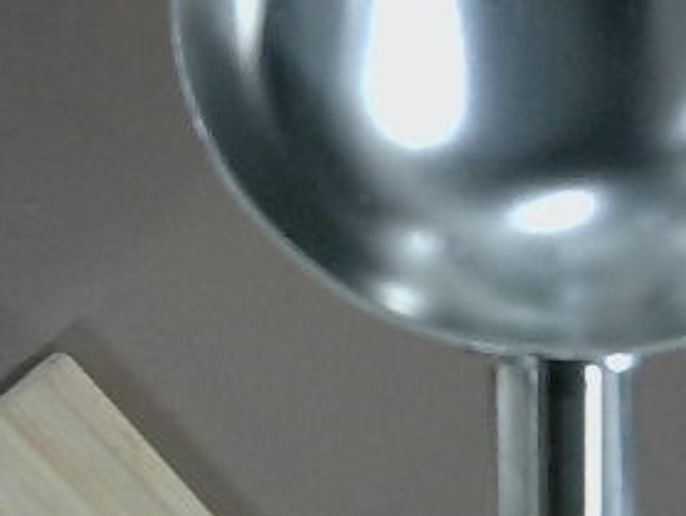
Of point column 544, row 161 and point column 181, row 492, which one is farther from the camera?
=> point column 181, row 492
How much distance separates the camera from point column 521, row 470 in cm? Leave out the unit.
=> 12.0
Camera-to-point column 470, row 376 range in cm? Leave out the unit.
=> 34.7
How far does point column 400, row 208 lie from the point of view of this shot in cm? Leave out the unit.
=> 12.9
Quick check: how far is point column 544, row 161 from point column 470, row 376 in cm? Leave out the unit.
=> 22.7
